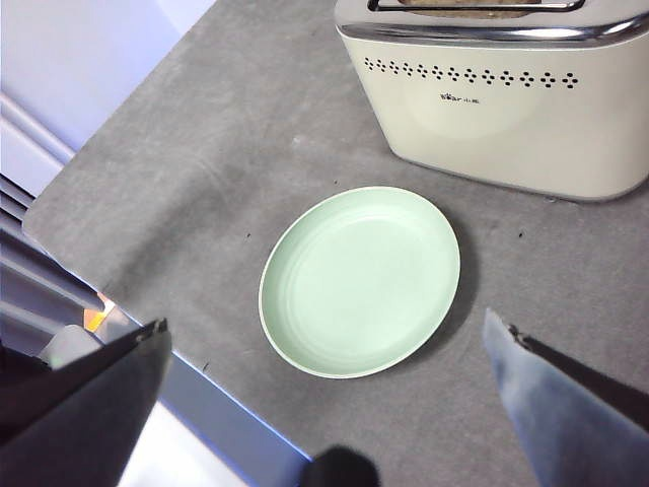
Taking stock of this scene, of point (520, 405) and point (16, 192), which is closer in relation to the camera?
point (520, 405)

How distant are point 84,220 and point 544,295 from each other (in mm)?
638

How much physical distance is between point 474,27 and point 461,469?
0.31 meters

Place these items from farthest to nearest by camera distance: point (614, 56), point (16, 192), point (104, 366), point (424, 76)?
point (16, 192)
point (424, 76)
point (614, 56)
point (104, 366)

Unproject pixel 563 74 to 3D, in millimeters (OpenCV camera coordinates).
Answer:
(144, -105, 288)

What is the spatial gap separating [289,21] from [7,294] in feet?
4.04

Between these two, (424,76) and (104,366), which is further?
(424,76)

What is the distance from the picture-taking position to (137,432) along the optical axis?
0.11m

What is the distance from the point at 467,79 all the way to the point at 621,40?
9.8 centimetres

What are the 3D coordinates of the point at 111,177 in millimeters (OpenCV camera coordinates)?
(-353, -104, 732)

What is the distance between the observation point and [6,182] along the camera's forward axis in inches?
50.96

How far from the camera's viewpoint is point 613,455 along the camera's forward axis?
0.09m

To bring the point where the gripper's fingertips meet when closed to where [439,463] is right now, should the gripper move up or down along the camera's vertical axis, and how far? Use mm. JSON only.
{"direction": "down", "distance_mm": 137}

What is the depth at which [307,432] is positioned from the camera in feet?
1.28

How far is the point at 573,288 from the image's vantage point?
1.195 ft

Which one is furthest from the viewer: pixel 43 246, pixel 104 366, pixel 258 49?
pixel 258 49

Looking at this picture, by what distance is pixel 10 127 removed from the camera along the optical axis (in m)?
1.27

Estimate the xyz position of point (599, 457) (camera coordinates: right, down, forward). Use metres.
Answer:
(0.052, 0.042, 0.088)

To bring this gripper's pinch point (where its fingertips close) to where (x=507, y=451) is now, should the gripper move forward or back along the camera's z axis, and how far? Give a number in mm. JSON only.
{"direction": "forward", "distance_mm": 192}

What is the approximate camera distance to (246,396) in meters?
0.43

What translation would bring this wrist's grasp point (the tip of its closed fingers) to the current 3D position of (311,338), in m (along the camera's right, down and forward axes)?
(-0.019, 0.064, 0.292)

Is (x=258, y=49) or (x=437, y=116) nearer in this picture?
(x=437, y=116)

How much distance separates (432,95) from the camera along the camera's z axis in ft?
1.21

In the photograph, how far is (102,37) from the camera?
1.37m

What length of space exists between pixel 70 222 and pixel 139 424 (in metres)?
0.70

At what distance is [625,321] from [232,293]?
1.204 ft

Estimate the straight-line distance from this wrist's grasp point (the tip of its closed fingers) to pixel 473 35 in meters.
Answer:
0.25
